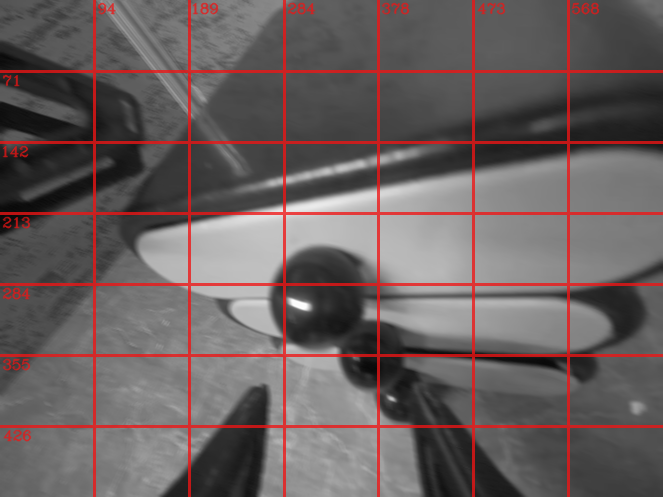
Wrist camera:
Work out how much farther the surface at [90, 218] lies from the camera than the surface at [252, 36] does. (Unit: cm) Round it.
8 centimetres

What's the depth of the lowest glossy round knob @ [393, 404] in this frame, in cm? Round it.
16 centimetres

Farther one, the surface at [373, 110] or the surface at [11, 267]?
the surface at [11, 267]

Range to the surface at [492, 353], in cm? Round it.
13 centimetres

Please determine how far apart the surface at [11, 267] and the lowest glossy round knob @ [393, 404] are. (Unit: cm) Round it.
62 centimetres

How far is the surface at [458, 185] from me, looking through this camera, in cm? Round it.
6 centimetres

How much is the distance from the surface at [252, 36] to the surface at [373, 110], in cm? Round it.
48 centimetres

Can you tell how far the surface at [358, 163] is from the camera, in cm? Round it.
7 centimetres

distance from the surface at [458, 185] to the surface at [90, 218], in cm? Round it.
66 centimetres

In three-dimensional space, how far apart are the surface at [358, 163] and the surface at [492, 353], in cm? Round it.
12 centimetres

